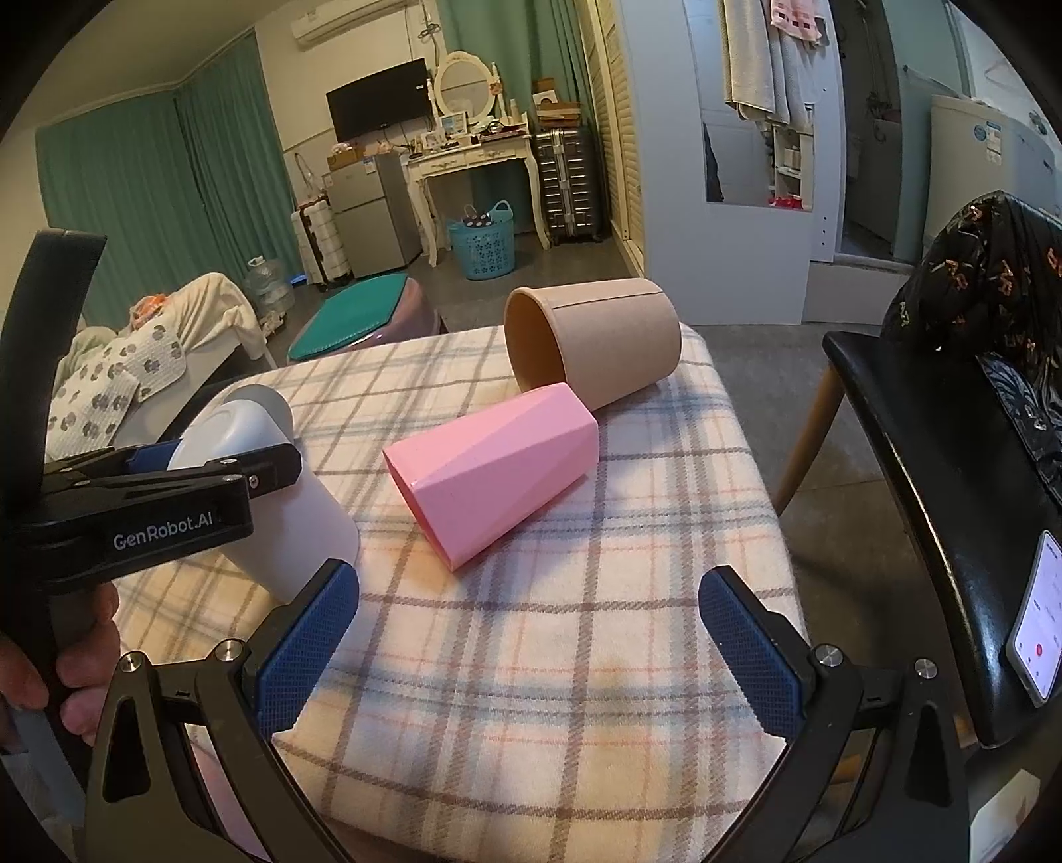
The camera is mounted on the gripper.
> Would a 10 cm slot accommodate the tan cup at [597, 346] widthwise? Reply YES or NO.
YES
> nearer the camera? the pink faceted cup at [494, 471] or the tan cup at [597, 346]
the pink faceted cup
